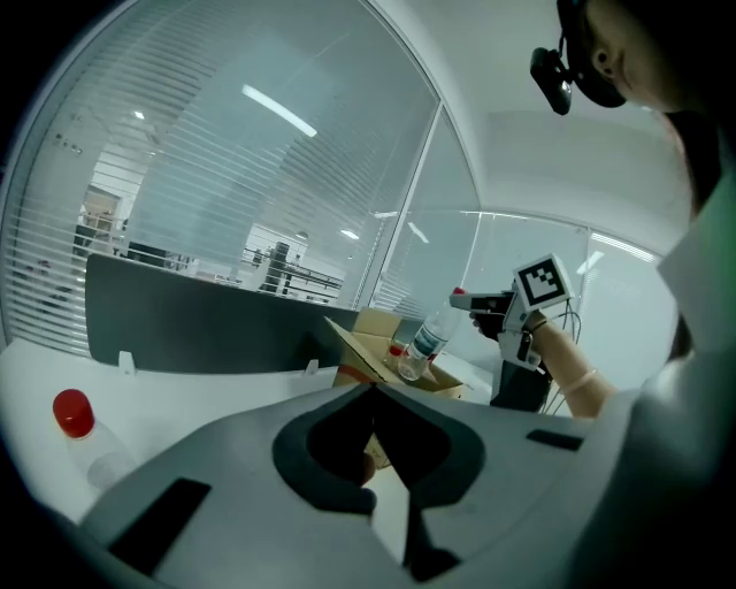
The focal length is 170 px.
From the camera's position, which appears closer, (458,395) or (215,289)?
(215,289)

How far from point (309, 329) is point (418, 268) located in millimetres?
697

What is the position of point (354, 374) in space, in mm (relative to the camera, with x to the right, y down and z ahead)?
(-43, 211, 435)

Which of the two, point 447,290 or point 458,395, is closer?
point 458,395

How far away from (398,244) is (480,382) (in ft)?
3.589

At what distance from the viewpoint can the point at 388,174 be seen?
0.644 metres

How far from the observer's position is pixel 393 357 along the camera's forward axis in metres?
0.449

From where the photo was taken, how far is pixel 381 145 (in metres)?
0.568

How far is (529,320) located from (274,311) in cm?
54.2

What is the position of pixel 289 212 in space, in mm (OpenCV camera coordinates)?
(-238, -242, 449)

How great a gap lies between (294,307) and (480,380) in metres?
1.318

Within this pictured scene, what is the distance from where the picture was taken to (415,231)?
86.3cm

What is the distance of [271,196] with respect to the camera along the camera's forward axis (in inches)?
15.80

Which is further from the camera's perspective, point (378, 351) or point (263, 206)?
point (378, 351)

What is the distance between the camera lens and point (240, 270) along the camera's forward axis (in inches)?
15.97

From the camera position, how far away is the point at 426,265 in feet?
3.407

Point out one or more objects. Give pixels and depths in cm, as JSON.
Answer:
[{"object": "lifted bottle", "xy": [431, 337], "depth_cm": 32.1}, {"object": "box", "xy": [380, 345], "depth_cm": 59.4}]

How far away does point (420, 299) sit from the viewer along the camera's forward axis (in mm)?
1107
